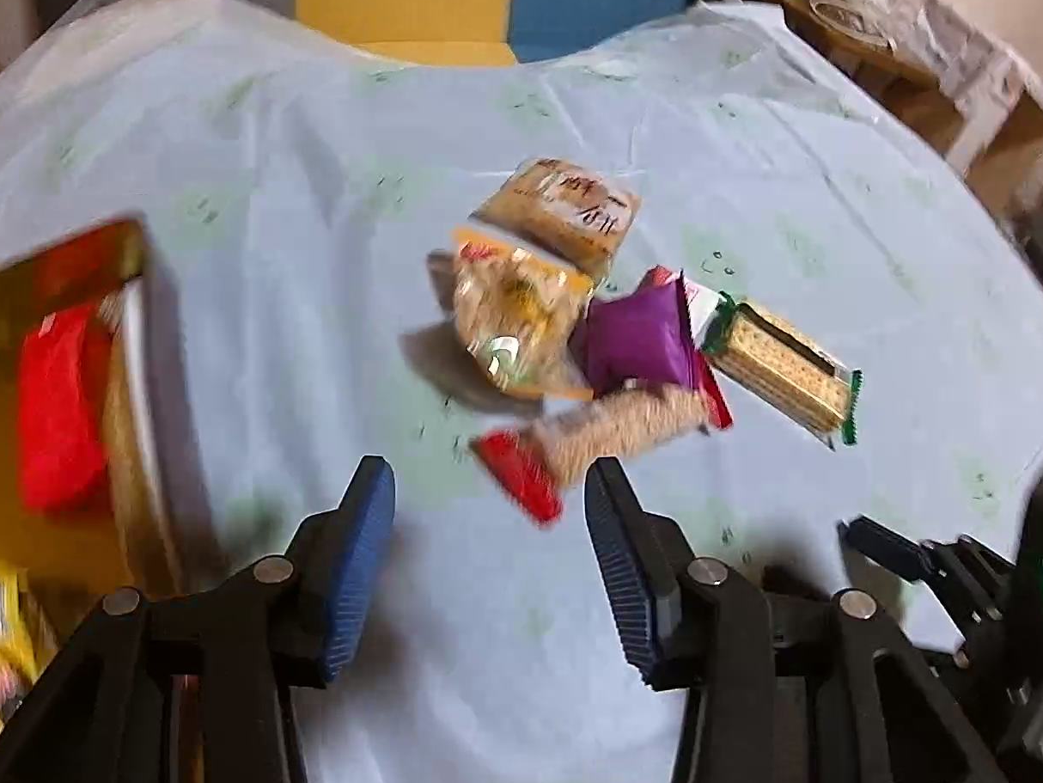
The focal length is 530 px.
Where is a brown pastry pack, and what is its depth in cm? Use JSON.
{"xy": [561, 210], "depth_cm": 29.8}
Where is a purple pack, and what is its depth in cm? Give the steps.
Position in the image: (638, 339)
Opposite edges: (585, 338), (690, 331)
Span in pixels = sqrt((690 - 585)^2 + (338 - 331)^2) = 105 px
Physical span ≈ 4.8 cm
Distance from the camera = focal length * physical span / span in pixels = 530 * 4.8 / 105 = 24.2 cm
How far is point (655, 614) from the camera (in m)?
0.068
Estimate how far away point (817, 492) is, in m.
0.232
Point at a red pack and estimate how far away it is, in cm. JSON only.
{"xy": [63, 407], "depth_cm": 18.6}
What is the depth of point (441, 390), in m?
0.242
